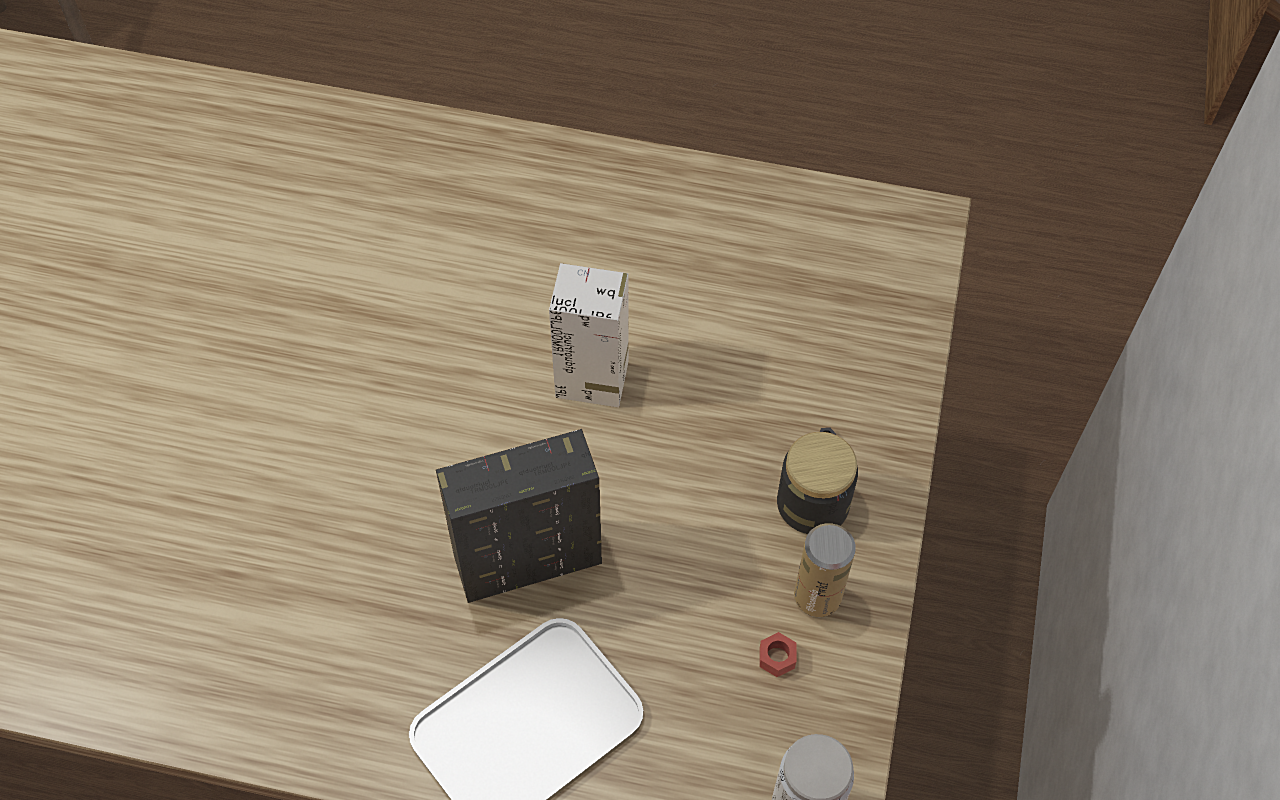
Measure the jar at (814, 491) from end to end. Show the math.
True size ≈ 11.8 cm
Edge pixels: (804, 532), (829, 433)
Size in pixels = √((829 − 804)² + (532 − 433)²) = 102 px
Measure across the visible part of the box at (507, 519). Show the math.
True size ≈ 15.9 cm
Edge pixels: (450, 536), (599, 494)
Size in pixels = √((599 − 450)² + (536 − 494)²) = 155 px
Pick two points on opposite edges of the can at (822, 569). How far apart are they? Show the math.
True size ≈ 5.0 cm
Edge pixels: (800, 564), (847, 576)
Size in pixels = √((847 − 800)² + (576 − 564)²) = 49 px
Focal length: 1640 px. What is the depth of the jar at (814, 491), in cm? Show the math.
Depth = focal length × true size ÷ size in pixels = 1640 × 11.8 ÷ 102 = 189.7 cm
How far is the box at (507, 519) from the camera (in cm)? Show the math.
Depth = focal length × true size ÷ size in pixels = 1640 × 15.9 ÷ 155 = 168.2 cm
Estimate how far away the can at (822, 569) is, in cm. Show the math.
Depth = focal length × true size ÷ size in pixels = 1640 × 5.0 ÷ 49 = 167.3 cm
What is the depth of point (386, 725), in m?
1.741
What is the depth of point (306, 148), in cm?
213.7
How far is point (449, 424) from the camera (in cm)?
192.8
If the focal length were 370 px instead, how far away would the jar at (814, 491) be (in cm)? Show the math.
Depth = focal length × true size ÷ size in pixels = 370 × 11.8 ÷ 102 = 42.8 cm
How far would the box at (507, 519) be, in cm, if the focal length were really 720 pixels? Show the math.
Depth = focal length × true size ÷ size in pixels = 720 × 15.9 ÷ 155 = 73.9 cm
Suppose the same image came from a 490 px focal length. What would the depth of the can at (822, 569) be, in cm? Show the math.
Depth = focal length × true size ÷ size in pixels = 490 × 5.0 ÷ 49 = 50.0 cm
